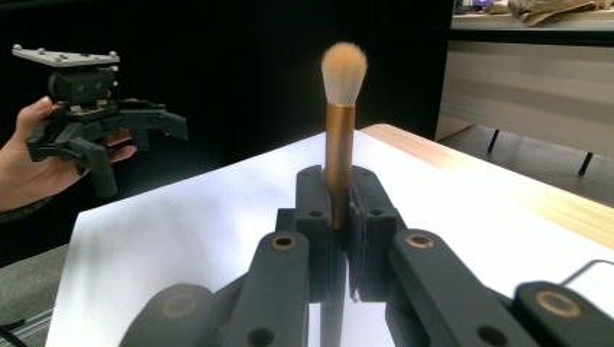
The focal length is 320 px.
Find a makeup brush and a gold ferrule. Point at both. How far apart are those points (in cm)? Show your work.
Makeup brush: at (343, 61), depth: about 7.8 cm
Gold ferrule: at (339, 112), depth: about 8.1 cm
Difference in the image plane: about 1.2 cm
Depth difference = 8.1 - 7.8 = 0.3 cm
Distance = sqrt(difference in the image plane^2 + depth difference^2) = sqrt(1.2^2 + 0.3^2) = 1.2 cm
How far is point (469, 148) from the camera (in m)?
1.85
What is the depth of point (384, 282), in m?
0.08
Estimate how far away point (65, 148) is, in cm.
27.4
